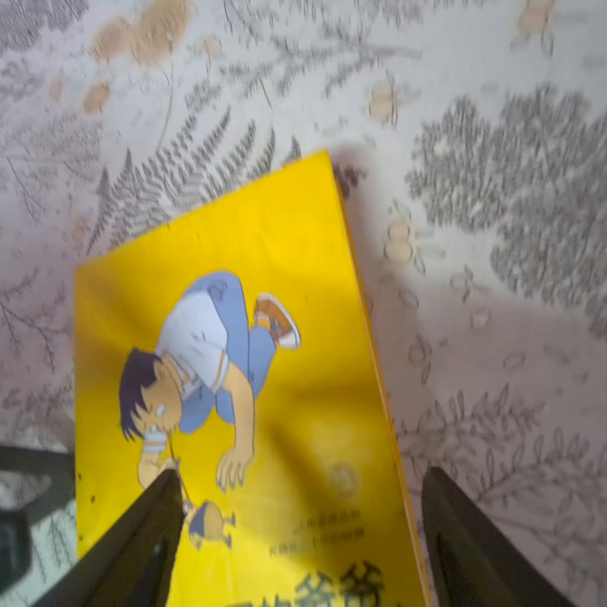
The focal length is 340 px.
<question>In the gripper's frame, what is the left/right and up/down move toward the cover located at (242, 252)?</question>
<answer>You'd move 2.2 cm left and 4.2 cm up.</answer>
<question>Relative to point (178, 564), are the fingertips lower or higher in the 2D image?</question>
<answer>The fingertips are higher in the 2D image.</answer>
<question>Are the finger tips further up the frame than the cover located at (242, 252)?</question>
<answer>No.</answer>
